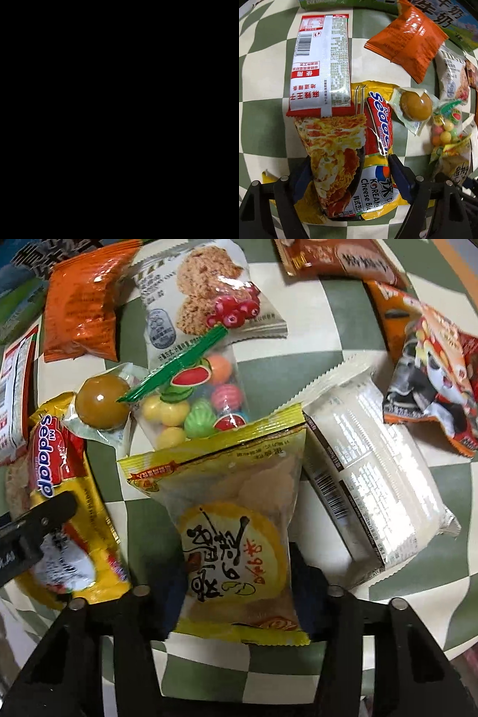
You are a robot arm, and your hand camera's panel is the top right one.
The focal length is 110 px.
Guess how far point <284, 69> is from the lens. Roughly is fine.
0.11 meters.

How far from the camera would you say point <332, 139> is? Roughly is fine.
0.09 meters.

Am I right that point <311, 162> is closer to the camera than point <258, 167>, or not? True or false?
True.

